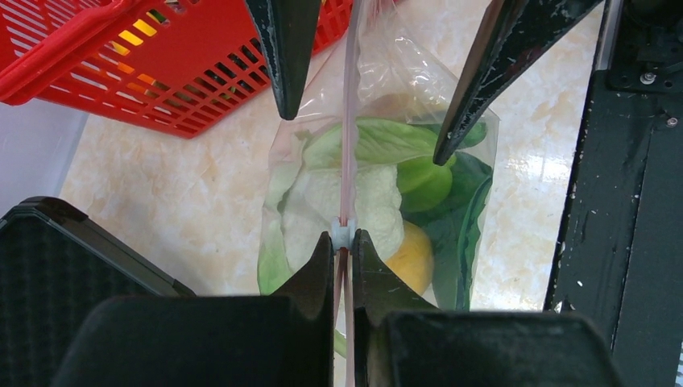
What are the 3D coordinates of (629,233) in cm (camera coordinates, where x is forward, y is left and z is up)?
(36.0, -29.5, -4.1)

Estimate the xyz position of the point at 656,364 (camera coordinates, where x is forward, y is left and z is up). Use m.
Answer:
(0.334, -0.299, -0.165)

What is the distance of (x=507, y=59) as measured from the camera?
0.099 meters

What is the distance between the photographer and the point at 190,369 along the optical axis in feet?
0.097

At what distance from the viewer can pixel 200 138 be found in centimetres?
50.7

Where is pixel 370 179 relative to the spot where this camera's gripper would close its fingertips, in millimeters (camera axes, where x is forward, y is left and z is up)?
(27, -12, 27)

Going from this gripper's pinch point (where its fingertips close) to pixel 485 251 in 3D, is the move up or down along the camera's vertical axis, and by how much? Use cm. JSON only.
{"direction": "down", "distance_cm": 4.6}

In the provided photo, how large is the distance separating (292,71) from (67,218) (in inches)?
13.27

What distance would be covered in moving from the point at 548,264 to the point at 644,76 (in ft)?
0.748

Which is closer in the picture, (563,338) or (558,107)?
(563,338)

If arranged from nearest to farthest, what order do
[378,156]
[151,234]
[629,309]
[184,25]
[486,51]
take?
1. [486,51]
2. [378,156]
3. [184,25]
4. [629,309]
5. [151,234]

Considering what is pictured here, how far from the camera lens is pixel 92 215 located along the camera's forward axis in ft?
1.737

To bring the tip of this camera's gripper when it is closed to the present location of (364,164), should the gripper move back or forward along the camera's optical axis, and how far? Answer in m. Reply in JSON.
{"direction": "forward", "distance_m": 0.025}

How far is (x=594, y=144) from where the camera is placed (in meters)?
0.383

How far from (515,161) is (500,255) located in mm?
110

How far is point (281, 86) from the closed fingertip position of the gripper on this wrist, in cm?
6.8

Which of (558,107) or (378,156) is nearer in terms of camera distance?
(378,156)

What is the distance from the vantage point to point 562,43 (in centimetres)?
41.2

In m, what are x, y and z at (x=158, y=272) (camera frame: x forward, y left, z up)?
(0.398, 0.217, -0.091)

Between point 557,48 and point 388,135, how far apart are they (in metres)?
0.361

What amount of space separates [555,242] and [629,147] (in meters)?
0.130

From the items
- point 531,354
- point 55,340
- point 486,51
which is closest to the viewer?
point 531,354

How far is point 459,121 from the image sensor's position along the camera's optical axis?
0.399 feet

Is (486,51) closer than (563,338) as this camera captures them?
No

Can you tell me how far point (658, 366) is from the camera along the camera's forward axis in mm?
333

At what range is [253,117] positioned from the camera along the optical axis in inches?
19.38

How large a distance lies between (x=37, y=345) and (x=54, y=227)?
0.163 m
